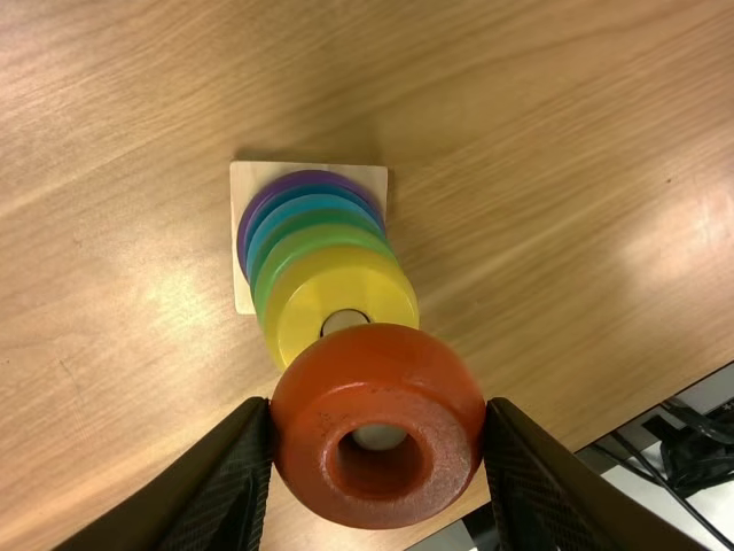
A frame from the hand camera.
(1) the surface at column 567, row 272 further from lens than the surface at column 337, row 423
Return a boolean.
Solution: true
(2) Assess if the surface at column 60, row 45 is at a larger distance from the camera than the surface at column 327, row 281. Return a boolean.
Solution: true
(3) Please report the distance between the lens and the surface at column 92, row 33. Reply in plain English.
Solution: The camera sees the surface at column 92, row 33 at a depth of 0.215 m.
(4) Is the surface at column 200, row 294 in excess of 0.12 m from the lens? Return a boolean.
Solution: true
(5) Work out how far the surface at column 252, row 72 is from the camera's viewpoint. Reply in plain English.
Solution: Measured from the camera, the surface at column 252, row 72 is 0.236 m away.
